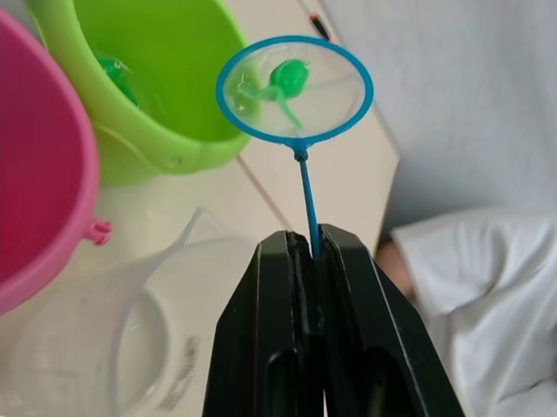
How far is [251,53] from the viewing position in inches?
6.95

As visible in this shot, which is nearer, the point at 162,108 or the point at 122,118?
the point at 122,118

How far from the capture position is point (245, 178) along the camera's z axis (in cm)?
33.1

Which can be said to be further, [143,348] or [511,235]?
[511,235]

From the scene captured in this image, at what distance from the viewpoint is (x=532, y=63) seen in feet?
1.633

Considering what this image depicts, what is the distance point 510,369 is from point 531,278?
0.554 feet

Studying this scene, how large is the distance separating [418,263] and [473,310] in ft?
0.410

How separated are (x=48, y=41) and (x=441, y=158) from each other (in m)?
0.687

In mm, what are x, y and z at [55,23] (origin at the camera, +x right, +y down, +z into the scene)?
(-85, -70, 129)

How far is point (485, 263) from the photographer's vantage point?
58.6cm

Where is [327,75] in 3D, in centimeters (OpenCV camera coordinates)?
(2.6, -6.8, 17.5)

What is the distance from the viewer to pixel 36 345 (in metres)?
0.169

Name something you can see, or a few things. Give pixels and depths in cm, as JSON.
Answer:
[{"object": "fish", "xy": [286, 77], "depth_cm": 17.2}]

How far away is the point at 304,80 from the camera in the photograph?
172mm

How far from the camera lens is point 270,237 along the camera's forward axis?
84mm

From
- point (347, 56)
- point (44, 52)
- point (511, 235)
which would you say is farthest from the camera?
point (511, 235)

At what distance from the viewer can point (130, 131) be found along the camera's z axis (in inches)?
5.87

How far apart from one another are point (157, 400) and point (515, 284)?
60.5 centimetres
